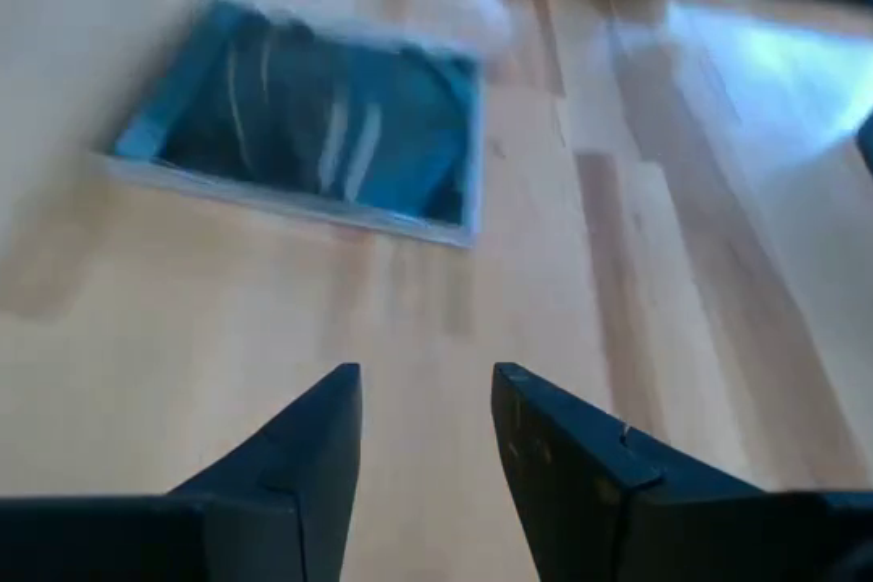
From the wrist camera, does the dark case at (317, 146) show up left or right of the gripper? Answer in a sentence. Answer: The dark case at (317, 146) lies to the gripper's left.
Q: Based on the wrist camera image, which vertical direction must the end effector shift to point directly at the dark case at (317, 146)? Answer in a sentence. Answer: Aiming the end effector at the dark case at (317, 146) requires, in the camera image, a move up.
What is the remaining forward travel for the fingers to reach the dark case at (317, 146), in inches? Answer in a sentence. Answer: The axial distance from the jaws to the dark case at (317, 146) is 5.2 in.
